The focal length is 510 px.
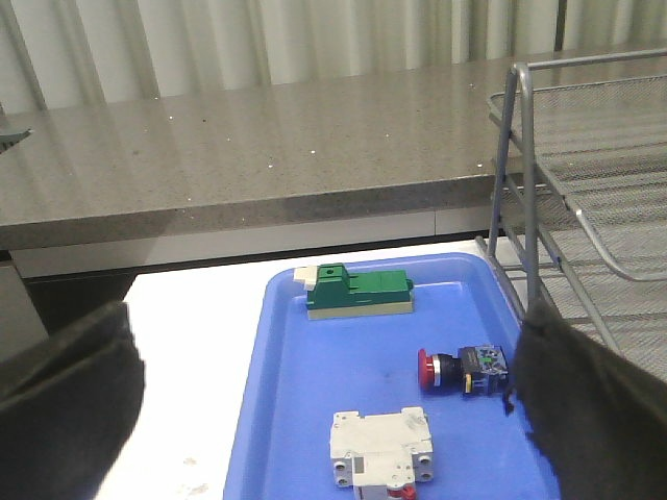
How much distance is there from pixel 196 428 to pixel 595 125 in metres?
0.526

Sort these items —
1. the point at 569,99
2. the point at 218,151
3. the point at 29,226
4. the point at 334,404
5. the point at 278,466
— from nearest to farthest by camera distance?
the point at 278,466 < the point at 334,404 < the point at 569,99 < the point at 29,226 < the point at 218,151

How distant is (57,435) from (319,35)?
1.185 m

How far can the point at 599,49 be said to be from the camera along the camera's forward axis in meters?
1.158

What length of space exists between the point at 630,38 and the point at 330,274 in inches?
41.79

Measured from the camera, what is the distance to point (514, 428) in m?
0.426

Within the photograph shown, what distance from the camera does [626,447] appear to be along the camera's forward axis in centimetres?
6.9

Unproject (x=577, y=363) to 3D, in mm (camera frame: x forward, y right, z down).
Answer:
(79, 37, 21)

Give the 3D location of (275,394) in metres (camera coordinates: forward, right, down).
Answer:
(0.486, -0.056, 0.159)

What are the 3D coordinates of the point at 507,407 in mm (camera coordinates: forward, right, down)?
(443, 149, 156)

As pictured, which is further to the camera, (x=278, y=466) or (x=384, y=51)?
(x=384, y=51)

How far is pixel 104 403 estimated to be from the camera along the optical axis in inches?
3.25

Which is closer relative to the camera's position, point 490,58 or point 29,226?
point 29,226

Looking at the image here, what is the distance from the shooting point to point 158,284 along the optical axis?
2.247 ft

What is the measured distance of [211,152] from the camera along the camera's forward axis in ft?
2.754

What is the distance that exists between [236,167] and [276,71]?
49.1 cm

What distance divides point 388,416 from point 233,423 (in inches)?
5.91

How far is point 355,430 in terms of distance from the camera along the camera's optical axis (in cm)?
39.9

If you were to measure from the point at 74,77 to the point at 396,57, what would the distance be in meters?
0.760

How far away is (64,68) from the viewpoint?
1202mm

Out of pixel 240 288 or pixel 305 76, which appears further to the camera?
pixel 305 76

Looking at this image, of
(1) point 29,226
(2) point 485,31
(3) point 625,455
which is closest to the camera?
(3) point 625,455

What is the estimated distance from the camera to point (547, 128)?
58.2 cm
